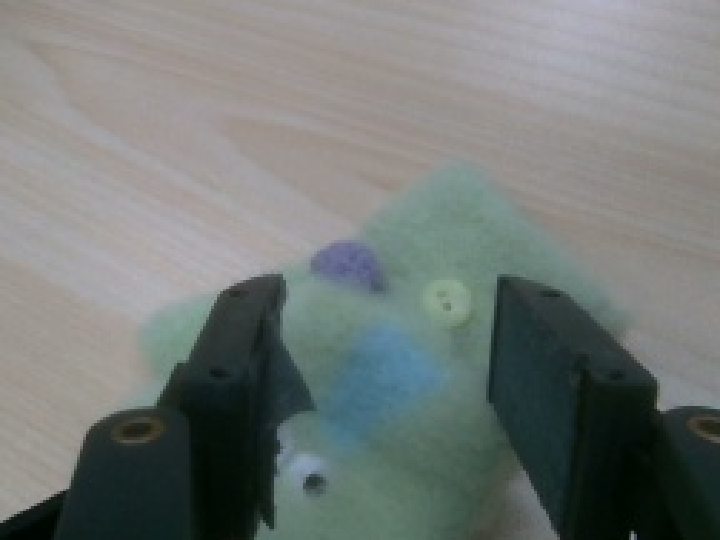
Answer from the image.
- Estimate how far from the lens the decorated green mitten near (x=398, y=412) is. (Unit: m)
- Approximately 0.127 metres.
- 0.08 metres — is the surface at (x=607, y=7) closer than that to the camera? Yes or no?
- no
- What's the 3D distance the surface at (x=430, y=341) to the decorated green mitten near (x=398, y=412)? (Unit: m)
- Somewhere around 0.016 metres.
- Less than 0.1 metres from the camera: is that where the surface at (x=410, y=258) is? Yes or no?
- no
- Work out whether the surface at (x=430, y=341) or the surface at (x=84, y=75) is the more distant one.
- It would be the surface at (x=84, y=75).
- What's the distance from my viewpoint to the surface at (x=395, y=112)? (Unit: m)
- 0.177 metres from the camera.
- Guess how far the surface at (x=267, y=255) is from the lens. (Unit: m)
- About 0.161 metres.
